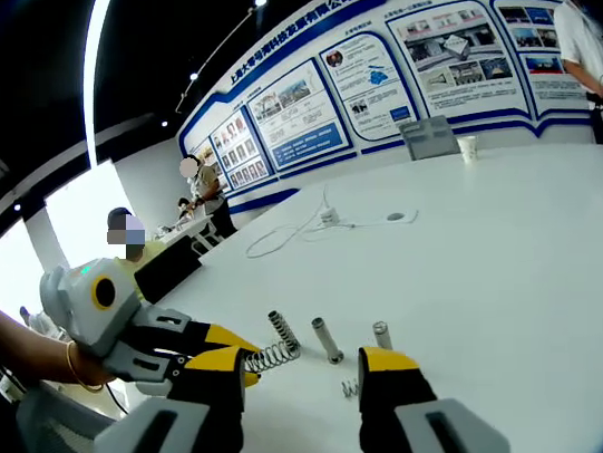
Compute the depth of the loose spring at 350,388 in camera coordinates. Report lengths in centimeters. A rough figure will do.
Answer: 17 cm.
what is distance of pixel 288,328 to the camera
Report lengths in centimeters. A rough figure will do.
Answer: 24 cm.
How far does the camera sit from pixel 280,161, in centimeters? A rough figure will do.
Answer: 296 cm.
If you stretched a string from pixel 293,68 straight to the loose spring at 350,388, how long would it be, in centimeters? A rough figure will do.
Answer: 271 cm.
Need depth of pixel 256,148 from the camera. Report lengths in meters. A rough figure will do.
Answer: 3.09 m.
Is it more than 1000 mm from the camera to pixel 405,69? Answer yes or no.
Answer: Yes.
